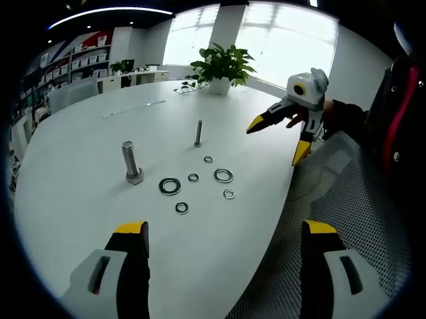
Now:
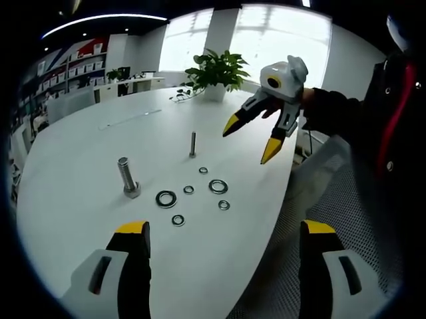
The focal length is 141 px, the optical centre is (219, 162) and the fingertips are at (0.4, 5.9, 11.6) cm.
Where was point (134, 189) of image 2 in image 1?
[136, 175]
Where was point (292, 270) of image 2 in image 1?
[296, 264]
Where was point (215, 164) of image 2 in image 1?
[220, 154]
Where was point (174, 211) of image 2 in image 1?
[177, 198]
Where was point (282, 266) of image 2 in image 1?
[286, 261]
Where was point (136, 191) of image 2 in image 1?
[138, 177]
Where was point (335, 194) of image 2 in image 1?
[341, 187]
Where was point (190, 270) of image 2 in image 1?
[193, 262]
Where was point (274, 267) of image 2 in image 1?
[277, 261]
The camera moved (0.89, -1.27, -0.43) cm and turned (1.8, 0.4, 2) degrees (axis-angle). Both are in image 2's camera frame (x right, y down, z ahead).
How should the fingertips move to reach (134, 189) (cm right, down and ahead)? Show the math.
Match in image 1: (136, 175)
Lens distortion: too large to triangulate
Estimated depth: about 20.0 cm
Right of the camera: about -14.2 cm
Down from the camera: about 4.5 cm
From the fingertips = (right, down, depth) - fingertips = (-14.2, 4.5, 20.0) - (0.4, 5.9, 11.6) = (-14.6, -1.4, 8.4) cm
Between the fingers? no
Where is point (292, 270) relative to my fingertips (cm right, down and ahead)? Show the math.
Match in image 1: (296, 264)
Lens distortion: too large to triangulate
Estimated depth: about 12.1 cm
Right of the camera: about 9.2 cm
Down from the camera: about 13.7 cm
From the fingertips = (right, down, depth) - fingertips = (9.2, 13.7, 12.1) - (0.4, 5.9, 11.6) = (8.8, 7.8, 0.5) cm
Between the fingers? no
